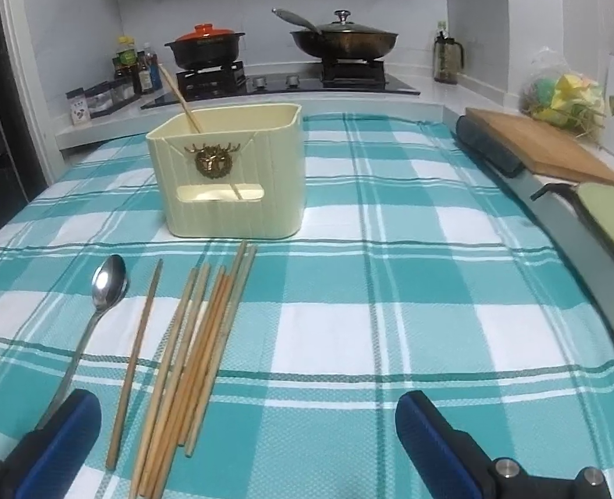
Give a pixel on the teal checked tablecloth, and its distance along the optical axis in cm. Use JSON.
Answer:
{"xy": [398, 319], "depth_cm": 28.7}

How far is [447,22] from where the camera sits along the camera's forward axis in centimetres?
107.6

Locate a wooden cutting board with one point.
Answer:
(544, 144)

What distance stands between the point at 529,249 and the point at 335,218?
24.2cm

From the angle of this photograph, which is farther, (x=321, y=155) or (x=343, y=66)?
(x=343, y=66)

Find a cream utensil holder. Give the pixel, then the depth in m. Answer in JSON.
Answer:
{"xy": [231, 173], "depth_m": 0.345}

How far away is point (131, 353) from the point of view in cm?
24.9

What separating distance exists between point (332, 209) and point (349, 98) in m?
0.45

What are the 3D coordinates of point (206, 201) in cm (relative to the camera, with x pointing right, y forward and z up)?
(-10.5, 36.7, 5.2)

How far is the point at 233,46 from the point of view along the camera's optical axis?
0.94 meters

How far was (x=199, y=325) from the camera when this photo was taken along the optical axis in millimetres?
279

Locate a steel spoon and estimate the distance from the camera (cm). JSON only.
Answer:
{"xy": [98, 314], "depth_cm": 28.9}

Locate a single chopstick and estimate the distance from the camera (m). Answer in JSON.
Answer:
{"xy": [132, 363], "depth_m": 0.241}

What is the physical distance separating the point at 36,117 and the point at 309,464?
3.272 feet

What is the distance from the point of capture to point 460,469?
6.8 cm

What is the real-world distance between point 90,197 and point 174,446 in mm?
492

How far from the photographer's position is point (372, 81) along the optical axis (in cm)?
93.2

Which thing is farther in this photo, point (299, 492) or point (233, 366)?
point (233, 366)

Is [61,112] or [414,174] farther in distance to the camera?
[61,112]

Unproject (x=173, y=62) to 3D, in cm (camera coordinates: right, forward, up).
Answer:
(-48.8, 119.9, 75.3)

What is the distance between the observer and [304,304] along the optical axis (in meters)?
0.30

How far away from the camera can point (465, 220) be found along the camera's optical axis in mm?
416
